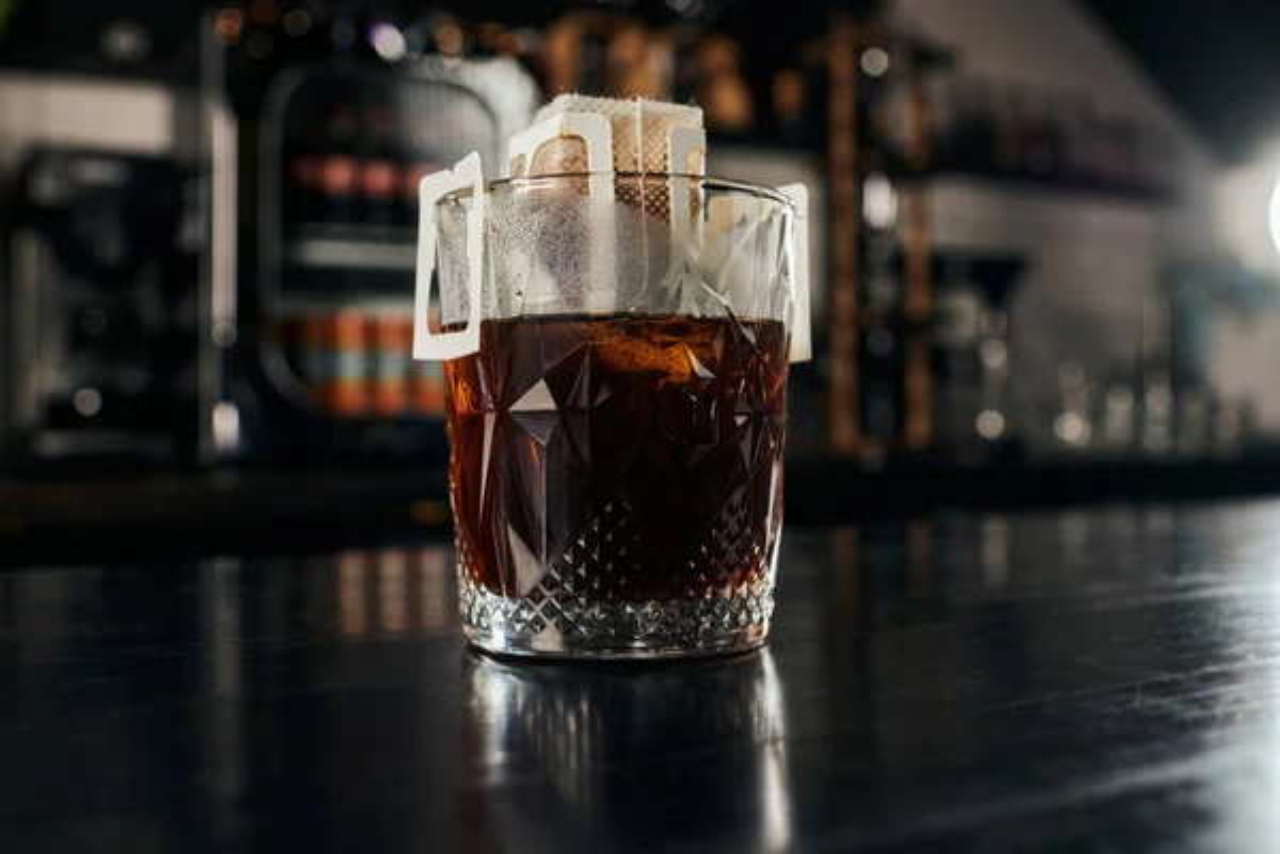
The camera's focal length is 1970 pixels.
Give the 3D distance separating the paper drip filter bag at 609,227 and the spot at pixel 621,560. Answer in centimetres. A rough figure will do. 7
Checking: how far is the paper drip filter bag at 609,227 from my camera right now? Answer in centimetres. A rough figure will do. 44
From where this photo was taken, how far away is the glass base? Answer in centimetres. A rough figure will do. 43
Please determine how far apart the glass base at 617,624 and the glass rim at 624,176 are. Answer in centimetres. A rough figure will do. 10
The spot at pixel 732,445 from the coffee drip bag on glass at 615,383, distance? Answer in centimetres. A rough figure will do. 3
